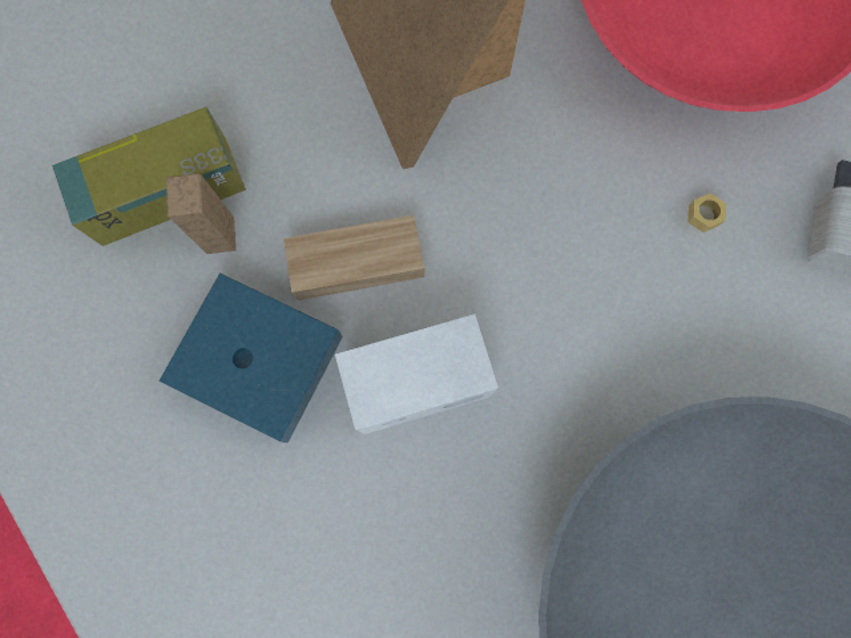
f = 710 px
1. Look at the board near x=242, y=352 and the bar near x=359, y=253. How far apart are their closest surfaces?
7 millimetres.
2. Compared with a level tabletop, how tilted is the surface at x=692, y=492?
31°.
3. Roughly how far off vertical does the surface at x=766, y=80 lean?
56°.
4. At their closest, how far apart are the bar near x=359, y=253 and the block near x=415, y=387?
33 millimetres.
